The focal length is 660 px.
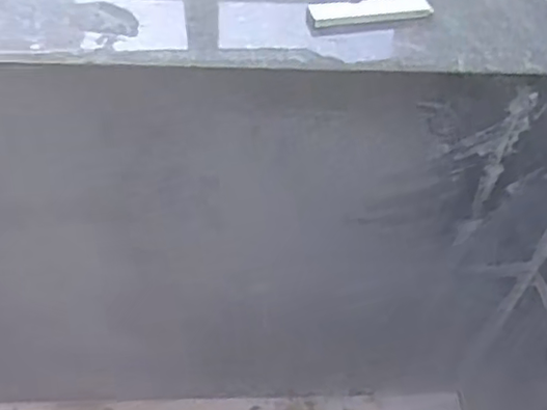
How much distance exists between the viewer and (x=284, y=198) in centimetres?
104.5

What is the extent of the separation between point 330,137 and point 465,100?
188 millimetres

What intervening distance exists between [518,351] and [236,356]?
0.609m

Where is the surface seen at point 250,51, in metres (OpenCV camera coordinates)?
(-0.028, -0.191, 0.827)

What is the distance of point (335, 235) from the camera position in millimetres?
1123

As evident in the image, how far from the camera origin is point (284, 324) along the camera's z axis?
1.388m

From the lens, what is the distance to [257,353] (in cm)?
148.1

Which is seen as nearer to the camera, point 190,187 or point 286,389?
point 190,187

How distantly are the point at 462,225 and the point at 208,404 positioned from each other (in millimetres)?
823

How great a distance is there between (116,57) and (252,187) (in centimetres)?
30.8

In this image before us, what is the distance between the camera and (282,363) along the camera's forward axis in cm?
151.8

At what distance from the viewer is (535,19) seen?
0.913m

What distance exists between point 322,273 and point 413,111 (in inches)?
17.91

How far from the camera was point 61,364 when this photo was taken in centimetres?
150.1

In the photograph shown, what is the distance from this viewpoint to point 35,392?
1534mm

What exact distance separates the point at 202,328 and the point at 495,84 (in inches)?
32.11

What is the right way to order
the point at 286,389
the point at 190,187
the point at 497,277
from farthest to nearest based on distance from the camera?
the point at 286,389 > the point at 497,277 > the point at 190,187

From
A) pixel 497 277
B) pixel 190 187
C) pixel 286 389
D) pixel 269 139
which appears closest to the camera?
pixel 269 139

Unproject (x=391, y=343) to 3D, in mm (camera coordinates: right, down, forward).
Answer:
(262, 306, 1430)

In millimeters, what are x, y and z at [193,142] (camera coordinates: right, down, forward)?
(-118, -91, 981)

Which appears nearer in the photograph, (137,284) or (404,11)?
(404,11)

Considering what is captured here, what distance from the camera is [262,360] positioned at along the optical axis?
1.502 meters

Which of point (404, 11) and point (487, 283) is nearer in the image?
point (404, 11)
